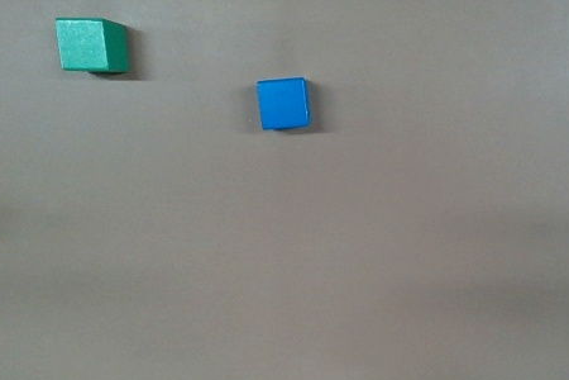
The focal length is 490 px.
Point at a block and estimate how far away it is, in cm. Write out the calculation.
Position in the image: (92, 43)
Edges: (92, 18), (92, 71)
Apparent span = 71 - 18 = 53 px
Actual span: about 5.1 cm
Distance from the camera = focal length * actual span / apparent span = 490 * 5.1 / 53 = 47.2 cm
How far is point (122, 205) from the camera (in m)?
0.59
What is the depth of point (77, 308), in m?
0.63
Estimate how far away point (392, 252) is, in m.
0.61
